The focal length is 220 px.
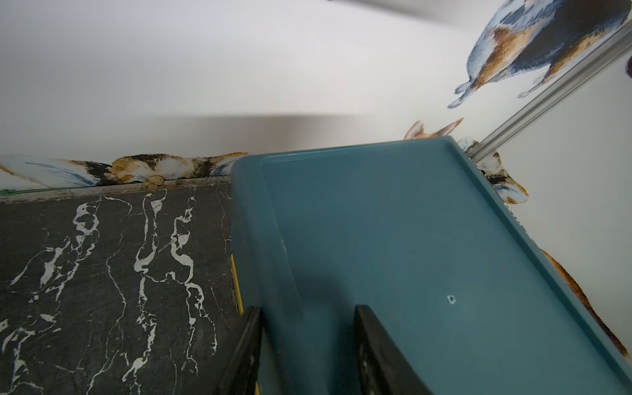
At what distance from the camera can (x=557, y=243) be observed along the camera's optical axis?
0.525 m

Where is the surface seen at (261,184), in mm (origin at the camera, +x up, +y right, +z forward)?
(4, -24, 111)

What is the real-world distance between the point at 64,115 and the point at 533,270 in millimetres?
435

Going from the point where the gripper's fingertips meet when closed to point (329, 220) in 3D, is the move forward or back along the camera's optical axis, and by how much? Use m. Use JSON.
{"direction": "forward", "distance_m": 0.019}

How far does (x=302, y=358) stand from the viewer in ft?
0.260

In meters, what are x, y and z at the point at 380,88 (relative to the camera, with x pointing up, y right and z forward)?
(0.146, 0.105, 0.329)

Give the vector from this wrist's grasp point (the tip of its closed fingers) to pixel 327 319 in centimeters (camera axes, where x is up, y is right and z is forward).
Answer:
(0.2, 0.7, -0.5)

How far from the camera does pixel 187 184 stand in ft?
1.093

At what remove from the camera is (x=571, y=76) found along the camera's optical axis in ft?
1.493

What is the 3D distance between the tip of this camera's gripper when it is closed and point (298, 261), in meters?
0.023

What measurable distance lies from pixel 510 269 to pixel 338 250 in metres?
0.120

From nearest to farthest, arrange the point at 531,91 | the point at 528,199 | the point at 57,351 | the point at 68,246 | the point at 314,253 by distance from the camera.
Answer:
1. the point at 314,253
2. the point at 57,351
3. the point at 68,246
4. the point at 531,91
5. the point at 528,199

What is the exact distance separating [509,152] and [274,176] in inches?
28.52

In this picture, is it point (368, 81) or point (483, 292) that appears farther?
point (368, 81)

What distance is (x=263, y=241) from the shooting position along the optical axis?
0.097 meters

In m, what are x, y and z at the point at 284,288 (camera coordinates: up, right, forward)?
(-0.036, -0.010, 0.089)

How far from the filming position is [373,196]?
13.2cm

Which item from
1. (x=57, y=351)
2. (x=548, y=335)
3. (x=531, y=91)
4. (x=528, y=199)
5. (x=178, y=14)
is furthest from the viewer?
(x=528, y=199)

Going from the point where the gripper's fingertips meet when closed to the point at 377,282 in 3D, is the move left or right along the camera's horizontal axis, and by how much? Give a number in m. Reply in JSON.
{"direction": "right", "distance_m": 0.032}

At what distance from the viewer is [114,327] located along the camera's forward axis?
23.5 cm

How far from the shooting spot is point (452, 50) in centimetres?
32.0

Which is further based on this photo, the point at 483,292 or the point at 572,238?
the point at 572,238

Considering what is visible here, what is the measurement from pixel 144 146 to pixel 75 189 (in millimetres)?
101

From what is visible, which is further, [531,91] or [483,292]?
[531,91]

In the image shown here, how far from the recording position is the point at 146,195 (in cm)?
30.7

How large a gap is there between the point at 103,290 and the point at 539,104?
2.800 ft

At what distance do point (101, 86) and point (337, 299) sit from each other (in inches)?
11.51
